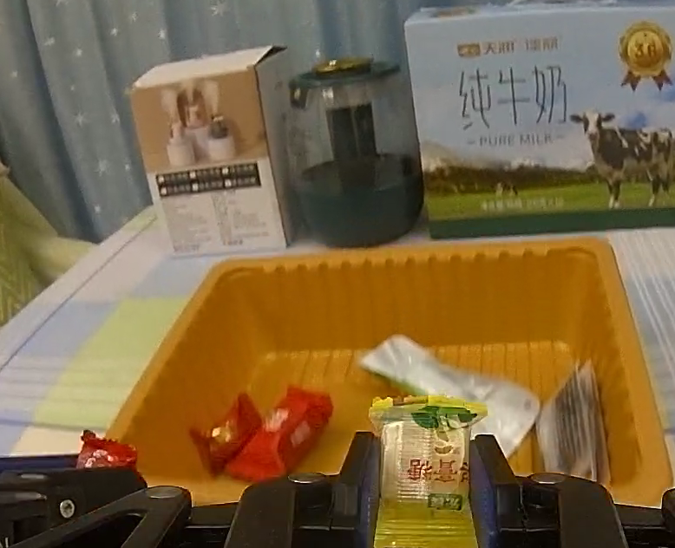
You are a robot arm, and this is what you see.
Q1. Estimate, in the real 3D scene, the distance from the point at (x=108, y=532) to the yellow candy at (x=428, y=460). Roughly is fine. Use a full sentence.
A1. Measured in 3D, the distance from the point at (x=108, y=532) to the yellow candy at (x=428, y=460) is 75 mm.

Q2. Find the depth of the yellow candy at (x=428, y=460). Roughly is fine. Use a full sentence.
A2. The depth of the yellow candy at (x=428, y=460) is 136 mm.

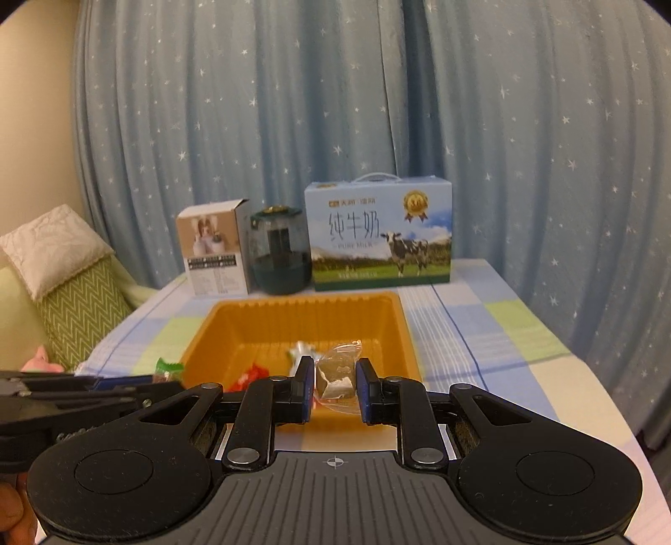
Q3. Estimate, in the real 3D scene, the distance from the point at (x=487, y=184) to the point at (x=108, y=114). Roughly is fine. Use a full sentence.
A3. Measured in 3D, the distance from the point at (x=487, y=184) to the point at (x=108, y=114) is 1520 mm.

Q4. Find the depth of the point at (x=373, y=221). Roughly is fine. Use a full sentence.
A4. The depth of the point at (x=373, y=221) is 566 mm.

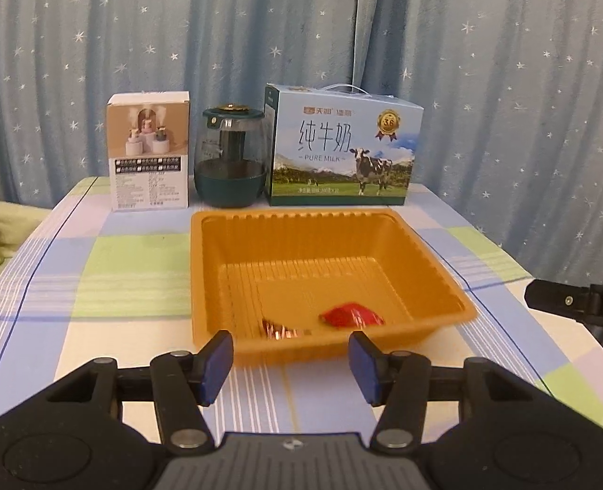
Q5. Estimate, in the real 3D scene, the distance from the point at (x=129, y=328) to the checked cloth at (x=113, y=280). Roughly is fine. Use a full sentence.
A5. Measured in 3D, the distance from the point at (x=129, y=328) to the checked cloth at (x=113, y=280) is 90 mm.

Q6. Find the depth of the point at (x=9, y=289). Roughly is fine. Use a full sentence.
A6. The depth of the point at (x=9, y=289) is 328 mm.

